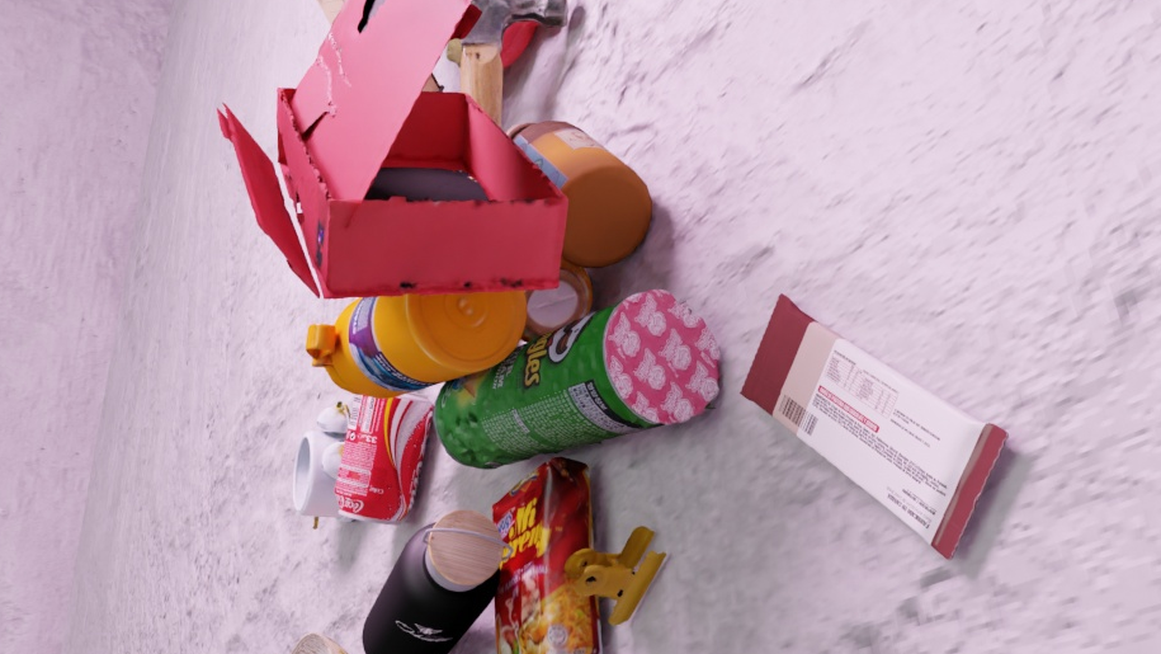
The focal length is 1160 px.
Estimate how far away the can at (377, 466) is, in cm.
93.3
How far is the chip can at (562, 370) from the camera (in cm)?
69.0
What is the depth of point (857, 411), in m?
0.504
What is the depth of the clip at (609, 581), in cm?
62.2
